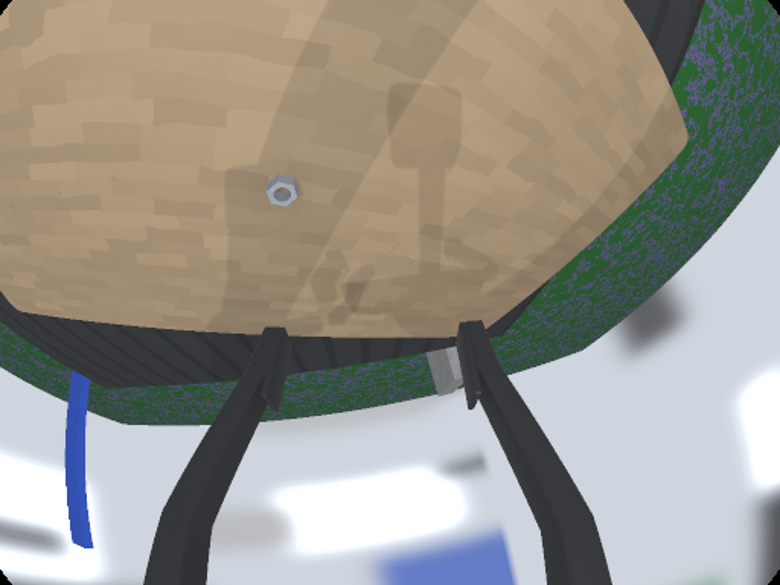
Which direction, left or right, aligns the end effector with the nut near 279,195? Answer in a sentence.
With the gripper as reference, the nut near 279,195 sits to the left.
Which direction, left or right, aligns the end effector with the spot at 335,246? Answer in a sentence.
With the gripper as reference, the spot at 335,246 sits to the left.
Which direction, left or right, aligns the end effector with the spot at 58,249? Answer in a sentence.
With the gripper as reference, the spot at 58,249 sits to the left.
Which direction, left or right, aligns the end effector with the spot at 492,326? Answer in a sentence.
With the gripper as reference, the spot at 492,326 sits to the right.
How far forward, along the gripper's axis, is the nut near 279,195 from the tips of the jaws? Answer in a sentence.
The along-axis distance from the fingertips to the nut near 279,195 works out to 8.0 cm.
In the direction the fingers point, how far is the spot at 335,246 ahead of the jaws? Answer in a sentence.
Only counting the approach direction, the spot at 335,246 is forward of the fingertip plane by 10.4 cm.
